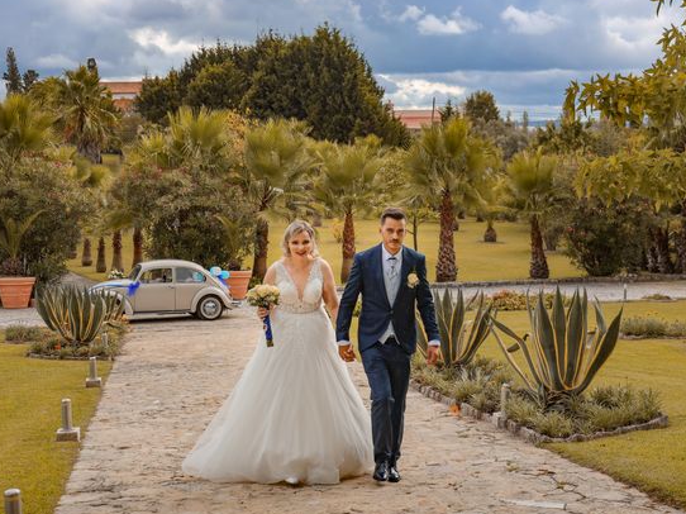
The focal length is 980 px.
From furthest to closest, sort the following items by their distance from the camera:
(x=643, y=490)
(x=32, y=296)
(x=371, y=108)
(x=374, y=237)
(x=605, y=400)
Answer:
(x=371, y=108) → (x=374, y=237) → (x=32, y=296) → (x=605, y=400) → (x=643, y=490)

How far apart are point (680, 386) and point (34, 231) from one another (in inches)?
873

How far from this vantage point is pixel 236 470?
753 cm

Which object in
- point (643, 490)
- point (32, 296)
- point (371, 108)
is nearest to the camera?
point (643, 490)

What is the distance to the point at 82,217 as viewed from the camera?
30.8 m

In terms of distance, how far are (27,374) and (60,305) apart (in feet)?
8.82

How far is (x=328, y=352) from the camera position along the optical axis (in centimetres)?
790

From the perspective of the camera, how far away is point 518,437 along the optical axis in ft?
30.9

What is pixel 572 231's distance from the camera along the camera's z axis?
3692cm

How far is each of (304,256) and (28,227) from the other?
75.9 feet

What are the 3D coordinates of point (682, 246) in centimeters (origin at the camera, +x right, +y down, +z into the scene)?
(1383, -44, 3949)

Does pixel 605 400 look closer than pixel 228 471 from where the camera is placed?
No

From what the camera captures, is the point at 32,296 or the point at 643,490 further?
the point at 32,296

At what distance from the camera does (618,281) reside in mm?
36554

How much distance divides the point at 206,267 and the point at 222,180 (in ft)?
9.76

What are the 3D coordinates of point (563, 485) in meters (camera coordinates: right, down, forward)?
(1.67, 1.73, 7.34)

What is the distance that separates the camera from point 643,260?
1683 inches

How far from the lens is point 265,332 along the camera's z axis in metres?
7.90

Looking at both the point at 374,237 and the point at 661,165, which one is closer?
the point at 661,165

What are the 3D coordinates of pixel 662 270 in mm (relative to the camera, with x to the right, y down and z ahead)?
(13197, 547, 40090)

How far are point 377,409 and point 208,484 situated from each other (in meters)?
1.45

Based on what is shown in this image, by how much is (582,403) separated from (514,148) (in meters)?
66.3

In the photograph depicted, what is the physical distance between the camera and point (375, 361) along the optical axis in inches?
291
